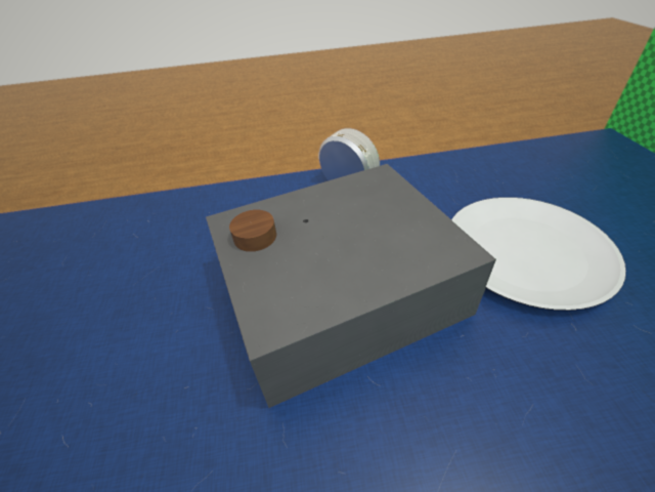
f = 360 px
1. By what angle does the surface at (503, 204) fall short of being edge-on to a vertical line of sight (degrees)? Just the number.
67
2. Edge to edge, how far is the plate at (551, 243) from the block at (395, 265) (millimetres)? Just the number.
19
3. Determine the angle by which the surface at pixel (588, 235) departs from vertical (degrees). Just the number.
68
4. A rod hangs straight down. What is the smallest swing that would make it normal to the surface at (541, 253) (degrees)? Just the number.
0
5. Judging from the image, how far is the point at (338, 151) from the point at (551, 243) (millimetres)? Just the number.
282
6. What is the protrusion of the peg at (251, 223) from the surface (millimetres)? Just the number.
17
